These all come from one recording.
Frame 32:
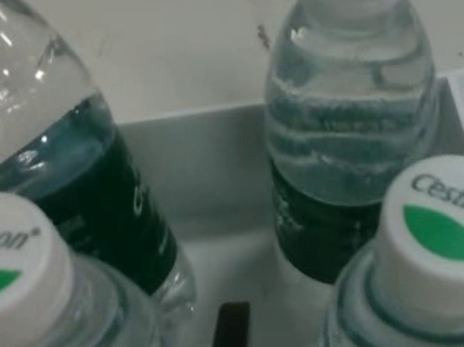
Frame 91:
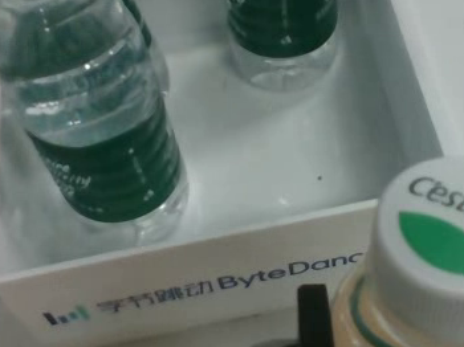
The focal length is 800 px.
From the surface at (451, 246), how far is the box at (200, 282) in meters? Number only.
0.222
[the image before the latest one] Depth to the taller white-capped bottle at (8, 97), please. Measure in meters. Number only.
0.267
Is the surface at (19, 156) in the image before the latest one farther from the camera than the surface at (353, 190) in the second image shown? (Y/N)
N
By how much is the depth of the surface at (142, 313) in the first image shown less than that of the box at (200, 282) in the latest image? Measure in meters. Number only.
0.132
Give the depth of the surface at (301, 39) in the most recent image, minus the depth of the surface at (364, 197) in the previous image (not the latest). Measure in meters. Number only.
0.148
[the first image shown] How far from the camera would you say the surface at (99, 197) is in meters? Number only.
0.289
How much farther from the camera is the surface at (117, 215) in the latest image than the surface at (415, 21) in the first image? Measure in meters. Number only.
0.141
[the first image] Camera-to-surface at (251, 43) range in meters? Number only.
0.466
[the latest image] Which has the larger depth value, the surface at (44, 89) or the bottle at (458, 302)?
surface at (44, 89)
